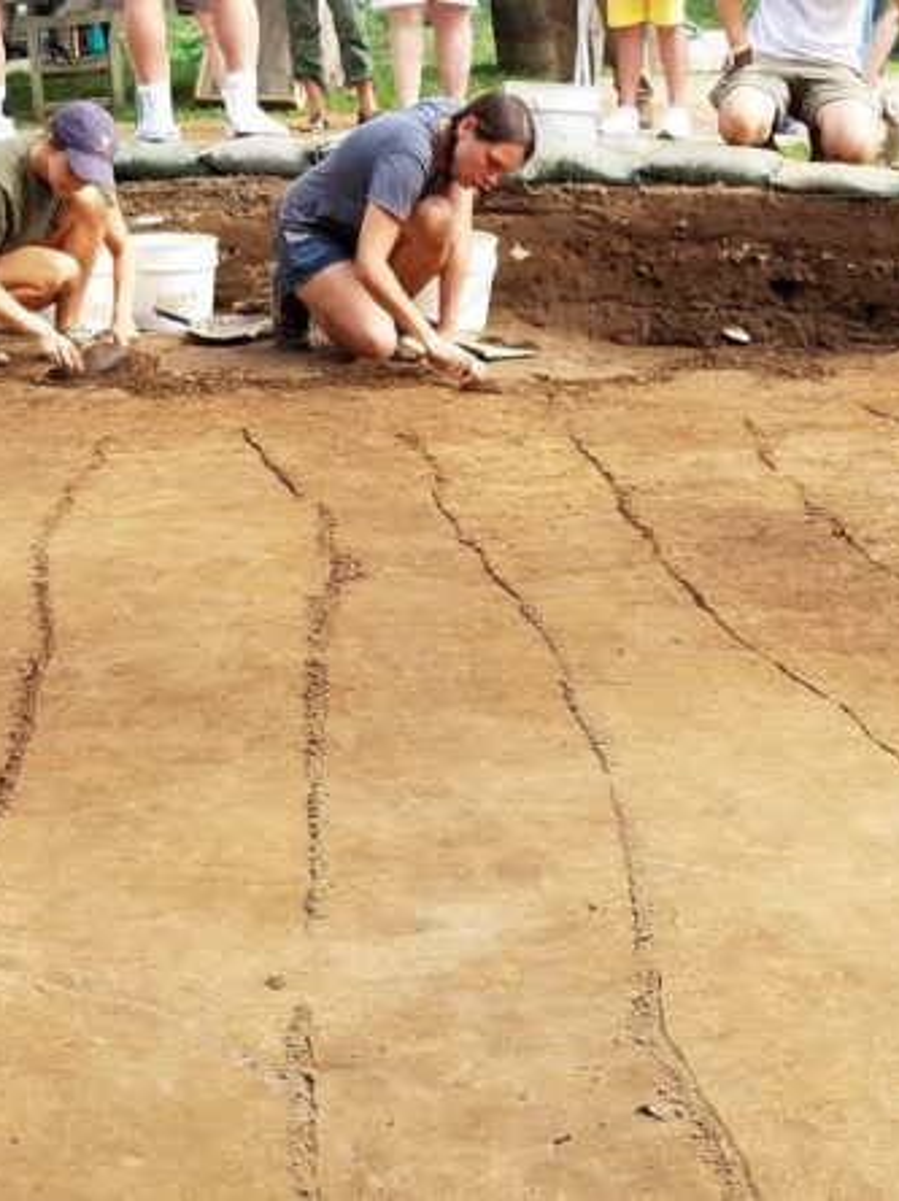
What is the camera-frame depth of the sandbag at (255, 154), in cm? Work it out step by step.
Edges: (200, 157), (309, 157)
Actual span across the view ≈ 35.0 cm
Apparent span = 309 - 200 = 109 px
Focal length ≈ 3080 px
Distance from the camera = focal length * actual span / apparent span = 3080 * 35.0 / 109 = 989.0 cm
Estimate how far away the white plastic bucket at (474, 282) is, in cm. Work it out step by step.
Edges: (498, 236), (427, 315)
Actual span across the view ≈ 31.8 cm
Apparent span = sqrt((498 - 427)^2 + (315 - 236)^2) = 106 px
Distance from the camera = focal length * actual span / apparent span = 3080 * 31.8 / 106 = 924.0 cm
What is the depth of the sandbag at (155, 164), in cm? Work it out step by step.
Edges: (115, 166), (208, 166)
Actual span across the view ≈ 30.0 cm
Apparent span = 208 - 115 = 93 px
Distance from the camera = focal length * actual span / apparent span = 3080 * 30.0 / 93 = 993.5 cm
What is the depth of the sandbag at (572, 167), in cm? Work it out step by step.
Edges: (521, 174), (639, 177)
Actual span across the view ≈ 37.2 cm
Apparent span = sqrt((639 - 521)^2 + (177 - 174)^2) = 118 px
Distance from the camera = focal length * actual span / apparent span = 3080 * 37.2 / 118 = 971.0 cm
